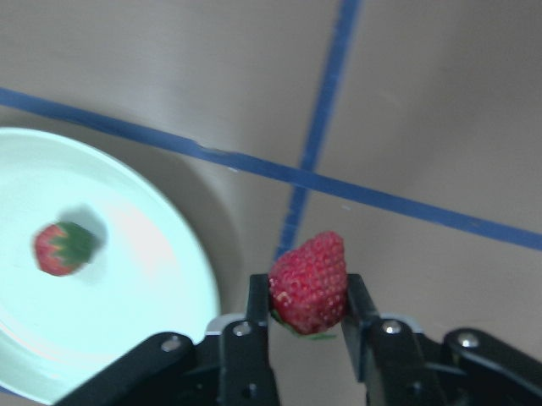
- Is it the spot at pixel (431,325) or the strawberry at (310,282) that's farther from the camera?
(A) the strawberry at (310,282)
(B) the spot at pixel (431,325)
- B
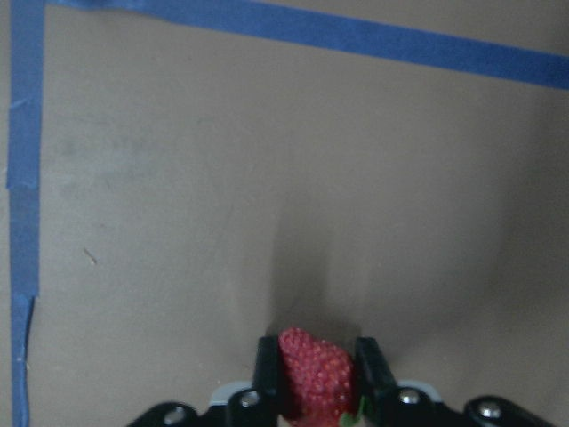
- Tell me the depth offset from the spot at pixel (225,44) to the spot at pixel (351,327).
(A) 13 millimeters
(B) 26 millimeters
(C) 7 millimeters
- B
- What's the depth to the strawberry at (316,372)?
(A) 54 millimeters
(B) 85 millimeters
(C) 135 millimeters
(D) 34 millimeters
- C
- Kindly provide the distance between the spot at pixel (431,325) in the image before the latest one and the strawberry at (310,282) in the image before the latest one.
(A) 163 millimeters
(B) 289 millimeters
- A
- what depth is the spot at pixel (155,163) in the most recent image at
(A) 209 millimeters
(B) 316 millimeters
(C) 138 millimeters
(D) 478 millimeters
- C
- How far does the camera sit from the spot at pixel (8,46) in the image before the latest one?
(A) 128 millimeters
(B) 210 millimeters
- B
